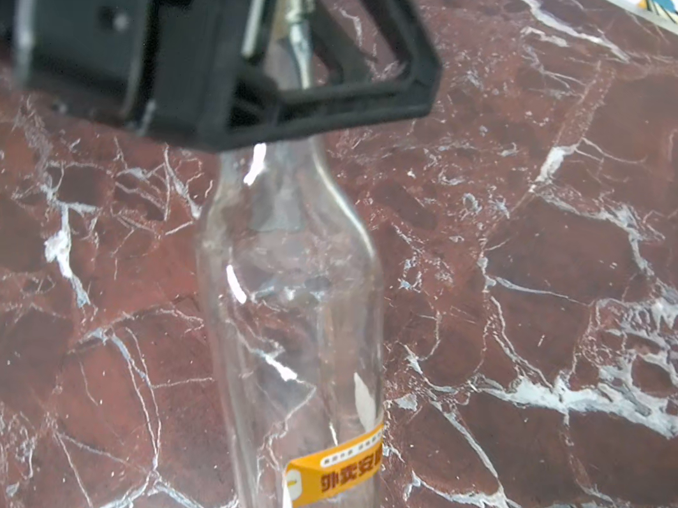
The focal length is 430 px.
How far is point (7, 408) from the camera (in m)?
0.296
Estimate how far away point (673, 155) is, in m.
0.315
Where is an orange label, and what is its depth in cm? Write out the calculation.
Position in the image: (328, 471)
Edges: (287, 489), (381, 448)
Apparent size = sqrt((381 - 287)^2 + (489 - 448)^2) = 103 px
Real size: about 3.5 cm
Distance from the camera = focal length * real size / apparent size = 430 * 3.5 / 103 = 14.6 cm
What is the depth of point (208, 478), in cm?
26.9
